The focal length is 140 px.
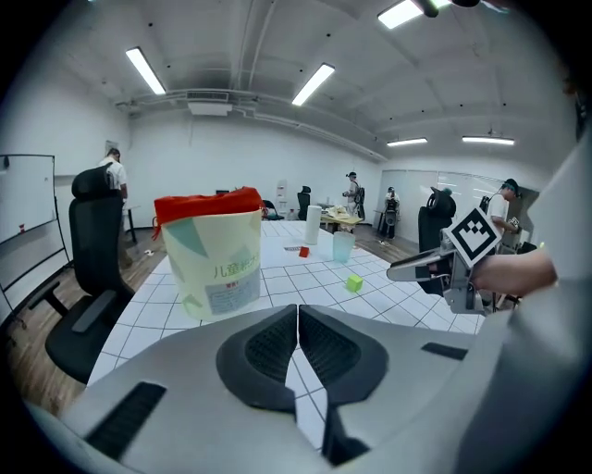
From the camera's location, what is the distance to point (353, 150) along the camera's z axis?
4378 millimetres

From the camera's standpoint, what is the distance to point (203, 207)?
0.505 feet

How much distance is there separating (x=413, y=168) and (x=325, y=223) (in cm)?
367.7

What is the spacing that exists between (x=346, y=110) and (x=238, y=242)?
16.644 ft

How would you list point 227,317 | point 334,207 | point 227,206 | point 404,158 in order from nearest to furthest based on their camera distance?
point 227,206 → point 227,317 → point 334,207 → point 404,158

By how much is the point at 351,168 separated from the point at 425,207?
465.2 cm

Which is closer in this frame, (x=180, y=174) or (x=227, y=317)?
(x=227, y=317)

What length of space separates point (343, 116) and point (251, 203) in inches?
203.74

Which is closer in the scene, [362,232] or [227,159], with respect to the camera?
[227,159]

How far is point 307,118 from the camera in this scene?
129.11 inches

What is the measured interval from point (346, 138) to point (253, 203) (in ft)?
16.771

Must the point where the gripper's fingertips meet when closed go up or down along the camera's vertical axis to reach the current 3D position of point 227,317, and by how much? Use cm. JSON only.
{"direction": "down", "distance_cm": 8.9}

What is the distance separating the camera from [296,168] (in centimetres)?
379.1

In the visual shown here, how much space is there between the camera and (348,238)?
457 millimetres

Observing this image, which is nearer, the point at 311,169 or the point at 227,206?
the point at 227,206

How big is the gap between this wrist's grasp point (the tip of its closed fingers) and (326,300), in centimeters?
21.4

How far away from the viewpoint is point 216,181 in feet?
10.203

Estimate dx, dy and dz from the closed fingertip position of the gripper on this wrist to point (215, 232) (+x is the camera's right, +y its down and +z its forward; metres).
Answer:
(-0.116, -0.058, 0.059)

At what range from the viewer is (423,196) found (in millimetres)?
3501

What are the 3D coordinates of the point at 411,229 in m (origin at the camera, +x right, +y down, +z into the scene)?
(3.821, -0.246, 3.940)

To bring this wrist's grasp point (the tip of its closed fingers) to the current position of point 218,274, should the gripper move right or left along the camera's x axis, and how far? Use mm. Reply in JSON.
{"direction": "left", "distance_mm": 123}

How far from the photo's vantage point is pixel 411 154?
12.010ft

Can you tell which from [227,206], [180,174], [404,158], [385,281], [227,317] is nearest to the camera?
[227,206]

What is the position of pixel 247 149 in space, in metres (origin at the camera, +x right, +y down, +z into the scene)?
(-1.283, -2.247, 3.167)

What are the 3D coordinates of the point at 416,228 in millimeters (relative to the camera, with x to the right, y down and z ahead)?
(3905, -270, 3763)

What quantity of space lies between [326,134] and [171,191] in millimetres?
4372

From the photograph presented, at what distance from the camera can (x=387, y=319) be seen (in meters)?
0.236
